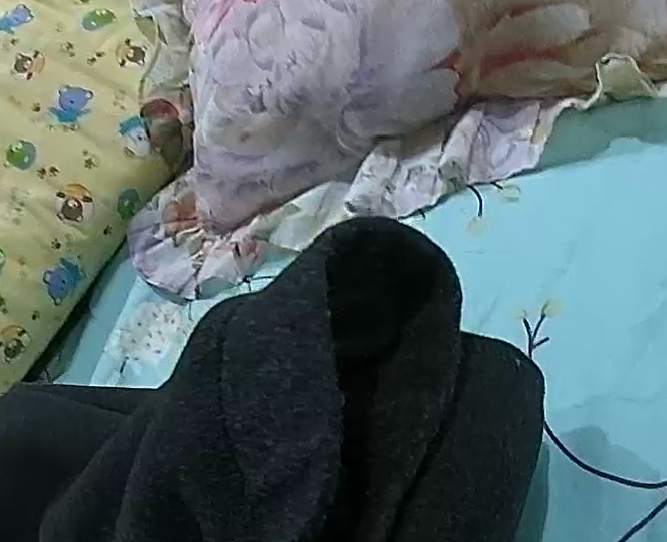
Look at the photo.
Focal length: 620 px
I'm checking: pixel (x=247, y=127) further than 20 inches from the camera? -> Nope
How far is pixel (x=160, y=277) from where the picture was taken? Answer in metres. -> 0.406
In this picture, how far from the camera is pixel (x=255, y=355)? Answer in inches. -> 4.5
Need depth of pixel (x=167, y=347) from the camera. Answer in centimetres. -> 37.5
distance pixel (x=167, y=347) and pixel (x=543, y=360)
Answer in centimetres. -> 25.4
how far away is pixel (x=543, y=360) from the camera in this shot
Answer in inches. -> 7.4
